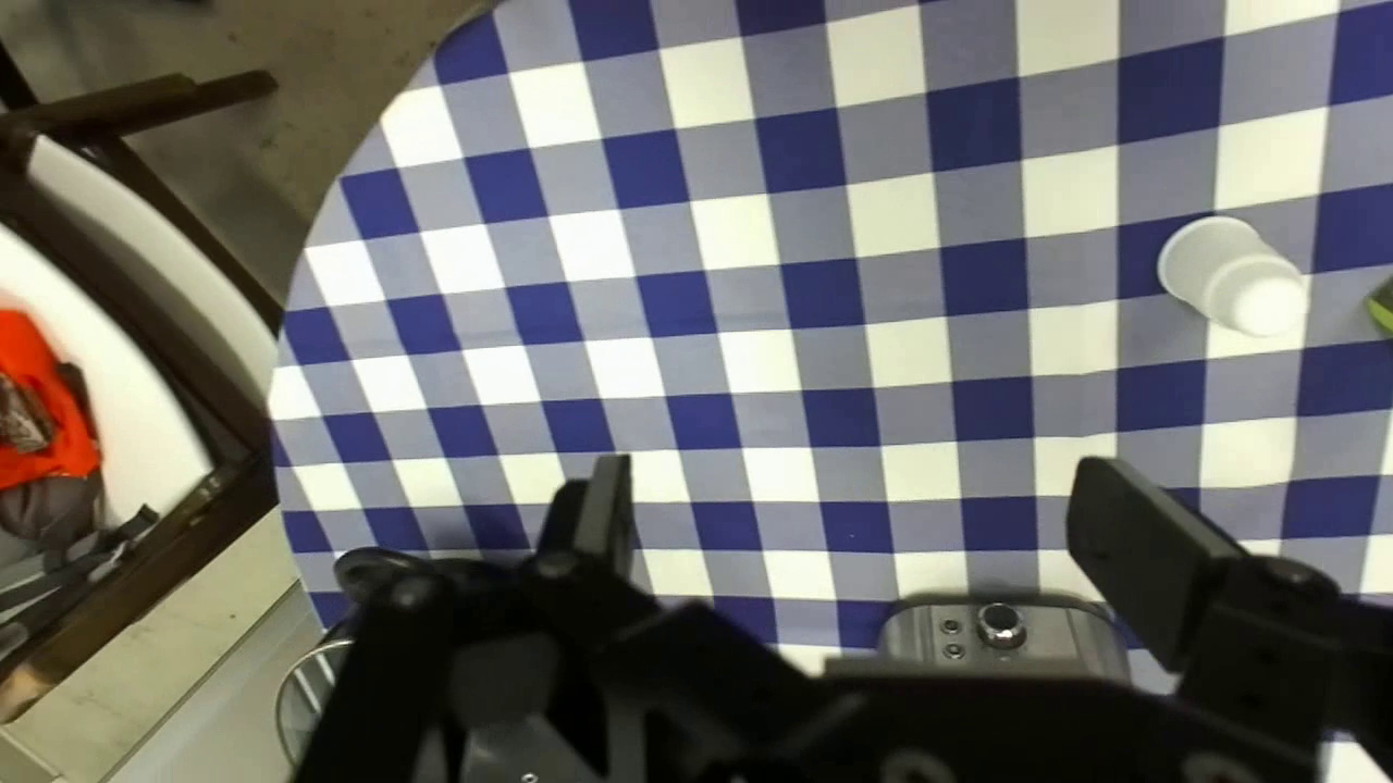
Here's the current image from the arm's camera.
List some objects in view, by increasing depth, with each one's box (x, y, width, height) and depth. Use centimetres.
1. white plastic cup: [1158, 215, 150, 122], 36.6 cm
2. white chair: [0, 76, 275, 448], 87.5 cm

